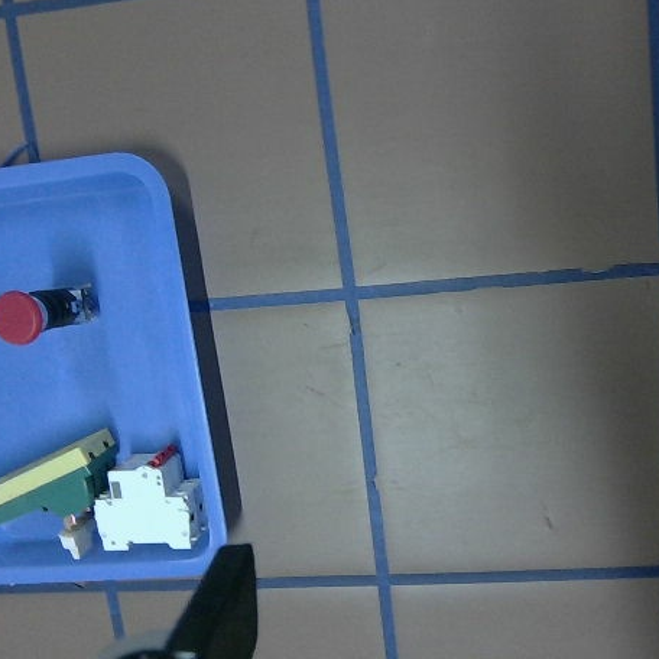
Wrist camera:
**Question:** Operator question: how far should I jog the arm left/right and up/down to center on the button at pixel (35, 314)? Answer in centimetres.
**Answer:** 27.0 left; 2.3 up

**Question:** What's the along-axis gap between the gripper tips and the button at pixel (35, 314)? Answer in centimetres. Leave out the unit.
**Answer:** 30.7

